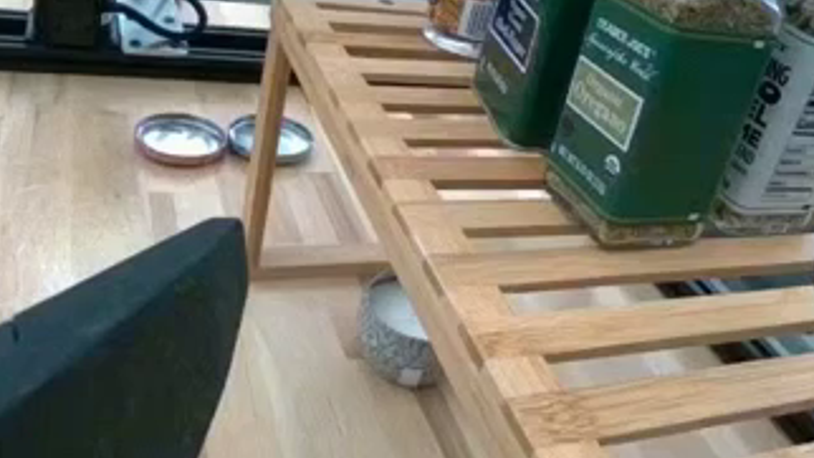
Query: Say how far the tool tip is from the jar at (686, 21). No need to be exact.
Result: That's about 14cm.
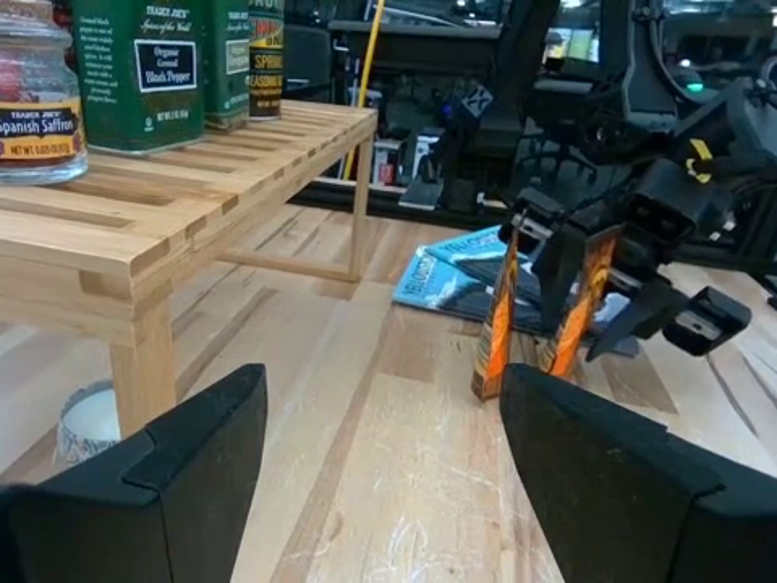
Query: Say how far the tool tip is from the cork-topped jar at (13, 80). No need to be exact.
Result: That's about 16cm.
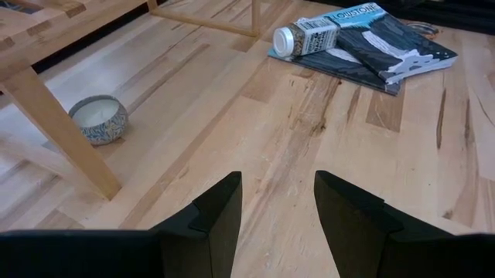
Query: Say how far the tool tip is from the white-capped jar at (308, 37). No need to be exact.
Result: That's about 35cm.
